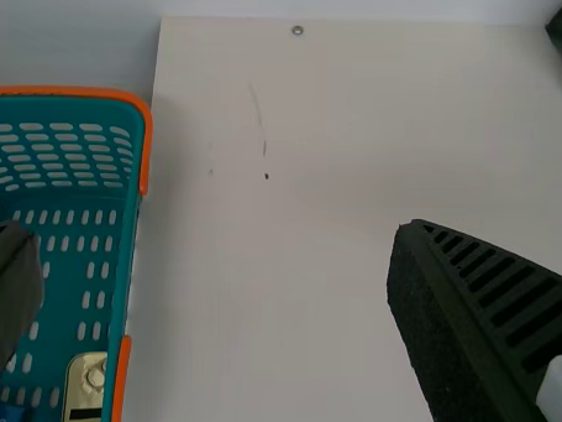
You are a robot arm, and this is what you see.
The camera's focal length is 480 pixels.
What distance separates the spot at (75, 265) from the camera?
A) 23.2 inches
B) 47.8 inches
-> A
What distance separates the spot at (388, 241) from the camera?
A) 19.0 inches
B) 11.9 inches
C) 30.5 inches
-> A
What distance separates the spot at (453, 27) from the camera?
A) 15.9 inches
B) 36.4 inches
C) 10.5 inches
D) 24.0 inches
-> D
